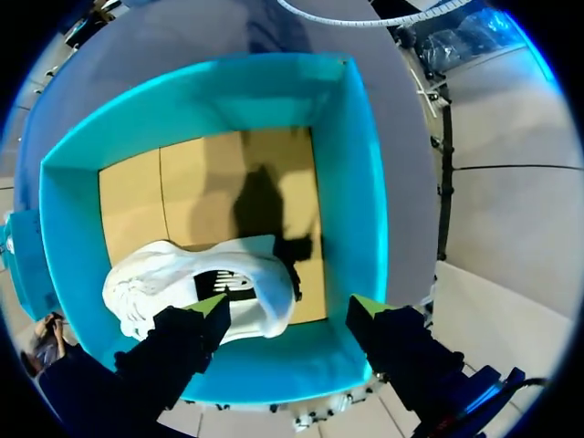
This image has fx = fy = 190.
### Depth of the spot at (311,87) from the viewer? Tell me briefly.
The spot at (311,87) appears at a camera distance of 5.4 in.

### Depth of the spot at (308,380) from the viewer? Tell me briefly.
The spot at (308,380) appears at a camera distance of 6.0 in.

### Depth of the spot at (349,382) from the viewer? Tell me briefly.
The spot at (349,382) appears at a camera distance of 5.5 in.

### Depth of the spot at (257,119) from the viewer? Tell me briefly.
The spot at (257,119) appears at a camera distance of 7.9 in.

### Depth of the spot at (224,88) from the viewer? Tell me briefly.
The spot at (224,88) appears at a camera distance of 4.8 in.

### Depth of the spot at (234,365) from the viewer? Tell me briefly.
The spot at (234,365) appears at a camera distance of 7.1 in.

